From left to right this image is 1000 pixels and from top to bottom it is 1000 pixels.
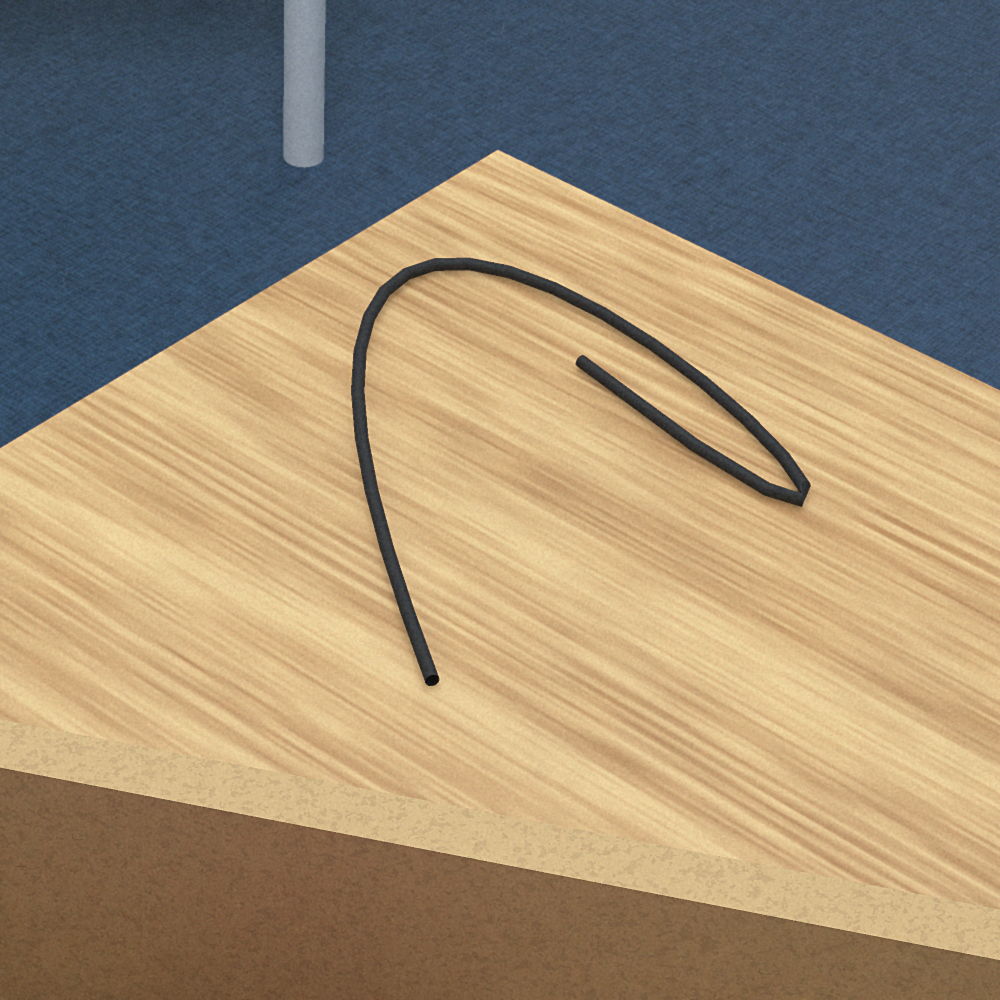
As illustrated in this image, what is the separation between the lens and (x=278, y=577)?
27.77 inches

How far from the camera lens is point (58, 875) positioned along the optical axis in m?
0.558

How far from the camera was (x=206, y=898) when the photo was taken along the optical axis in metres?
0.552

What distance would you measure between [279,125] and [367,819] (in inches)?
63.11

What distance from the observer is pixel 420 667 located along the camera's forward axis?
68.0 cm

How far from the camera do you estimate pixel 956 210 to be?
205.6 cm

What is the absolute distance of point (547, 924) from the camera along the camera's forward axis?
0.537 metres

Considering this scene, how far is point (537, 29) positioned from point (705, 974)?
1747 millimetres

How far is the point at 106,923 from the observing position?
1.847ft

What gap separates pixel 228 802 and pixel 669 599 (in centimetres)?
19.2

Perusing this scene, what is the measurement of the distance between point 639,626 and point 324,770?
0.292 feet

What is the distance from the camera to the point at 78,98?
6.946 feet

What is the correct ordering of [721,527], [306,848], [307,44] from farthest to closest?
[307,44] → [721,527] → [306,848]

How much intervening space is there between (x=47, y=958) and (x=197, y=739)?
9.6 centimetres

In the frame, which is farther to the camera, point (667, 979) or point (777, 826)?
point (777, 826)

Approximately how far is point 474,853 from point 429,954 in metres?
0.028

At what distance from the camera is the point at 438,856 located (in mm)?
532

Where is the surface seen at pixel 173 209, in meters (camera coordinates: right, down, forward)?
(-0.222, -0.197, 2.010)

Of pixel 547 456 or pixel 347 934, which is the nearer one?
pixel 347 934

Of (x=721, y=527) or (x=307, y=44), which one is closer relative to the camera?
(x=721, y=527)

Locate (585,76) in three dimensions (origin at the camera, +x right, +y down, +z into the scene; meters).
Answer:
(0.063, -0.311, 2.175)

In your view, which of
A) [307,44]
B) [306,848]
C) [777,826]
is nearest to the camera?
[306,848]

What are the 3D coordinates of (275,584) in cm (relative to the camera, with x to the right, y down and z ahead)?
(-5.3, 2.0, 70.3)
